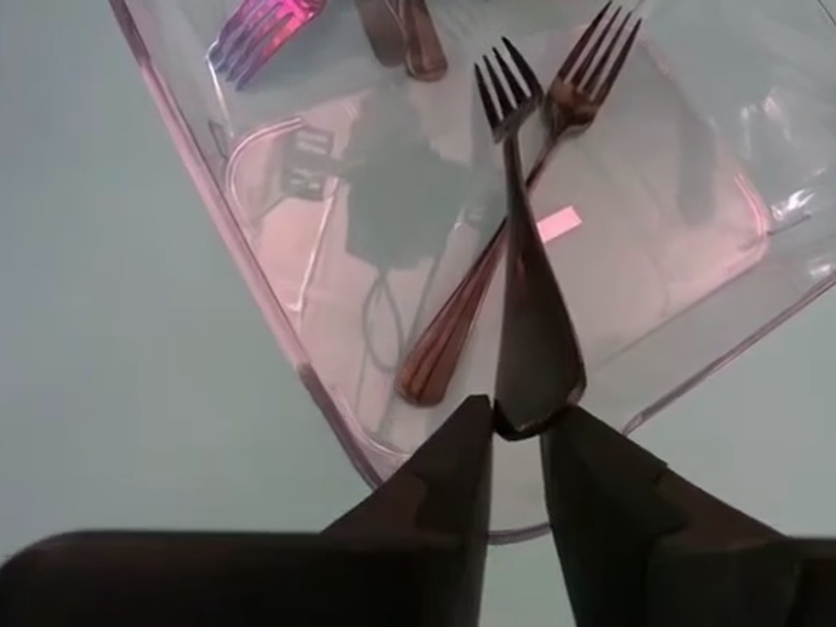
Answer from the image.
A tight bounding box around the slim dark handle seen at column 425, row 373 must grow to also include the dark fork seen at column 580, row 86. Which side edge has to be pushed outward, the left or right one?
right

Looking from the camera, should the label 'the slim dark handle seen at column 425, row 373 is on the right of the dark fork seen at column 580, row 86' be rejected?
yes

